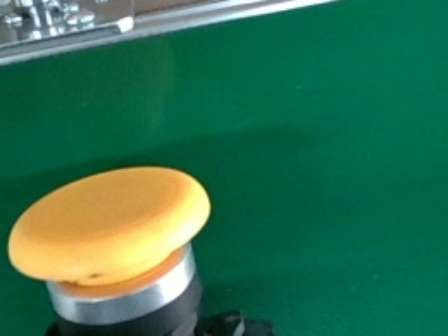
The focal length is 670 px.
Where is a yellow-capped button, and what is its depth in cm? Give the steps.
Position in the image: (107, 228)
Endpoints: (9, 255), (208, 201)
Apparent size = √((208 - 9)² + (255 - 201)²) = 206 px
Real size ≈ 3.8 cm
Depth = focal length × real size / apparent size = 670 × 3.8 / 206 = 12.4 cm
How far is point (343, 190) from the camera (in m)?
0.171
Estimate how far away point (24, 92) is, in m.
0.154
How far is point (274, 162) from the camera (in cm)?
16.6
